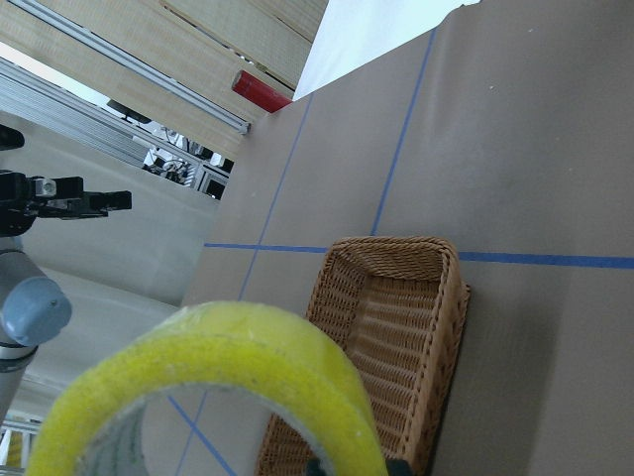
Which lies at a shorter distance from the camera: the surface at column 242, row 148 or the surface at column 394, row 290? surface at column 394, row 290
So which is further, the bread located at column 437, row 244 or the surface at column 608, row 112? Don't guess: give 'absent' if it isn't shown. absent
i need the depth for the basket located at column 396, row 338
Report lengths in mm. A rough figure will do. Don't guess: give 'absent' if it isn't shown. 595
Tell me which of the surface at column 565, row 170 and the tape located at column 229, row 376 sits nearer to the lens. Don't guess: give 'absent' if it isn't shown. tape located at column 229, row 376
